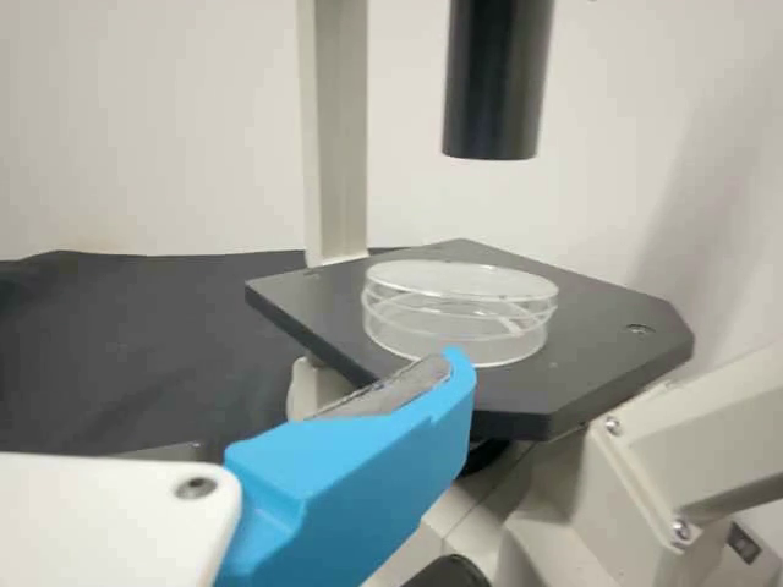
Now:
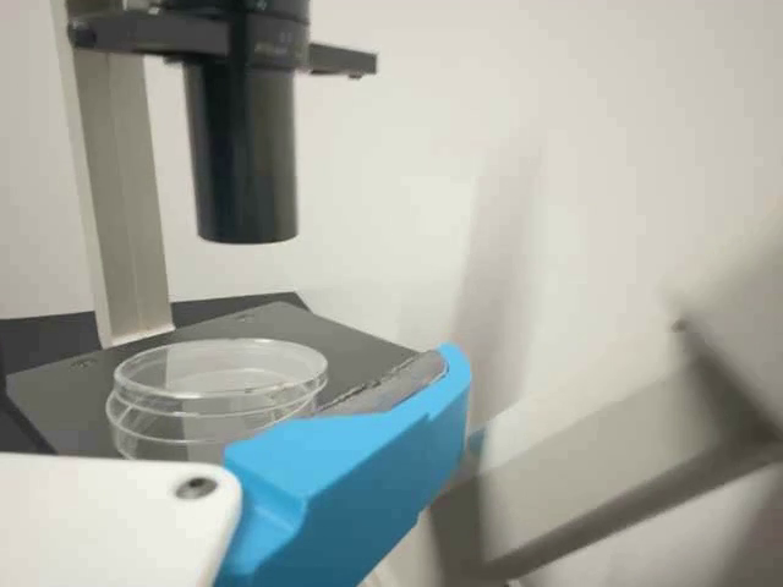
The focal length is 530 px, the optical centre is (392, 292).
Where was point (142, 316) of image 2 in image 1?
[345, 243]
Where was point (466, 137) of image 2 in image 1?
[676, 74]
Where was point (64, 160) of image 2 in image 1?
[231, 115]
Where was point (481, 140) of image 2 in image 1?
[695, 76]
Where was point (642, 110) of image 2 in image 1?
out of view
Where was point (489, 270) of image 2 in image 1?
[691, 216]
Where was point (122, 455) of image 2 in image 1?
[379, 345]
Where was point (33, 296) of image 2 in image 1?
[199, 239]
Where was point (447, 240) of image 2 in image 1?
[637, 186]
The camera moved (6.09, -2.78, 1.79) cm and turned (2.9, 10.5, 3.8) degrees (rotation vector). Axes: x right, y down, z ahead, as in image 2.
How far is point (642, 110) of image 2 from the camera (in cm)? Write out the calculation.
Same point in image 1: out of view, so can't triangulate
Estimated depth ≈ 28.8 cm
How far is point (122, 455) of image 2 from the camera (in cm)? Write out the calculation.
Same point in image 1: (379, 345)
Lens distortion: small
Corrected for the turn = (379, 345) rotated by (-2.9, -10.5, -3.8) degrees = (285, 378)
Disparity in x = 285 − 122 = 163 px
Pixels from centre = 285 − 392 = -107 px
Depth = (focal length × move right − pixels from centre × move ahead) / disparity = (530 × 6.09 − (-107) × 1.79) / 163 = (3227.7 − (-191.53)) / 163 = 3419.23 / 163 = 21.0 cm
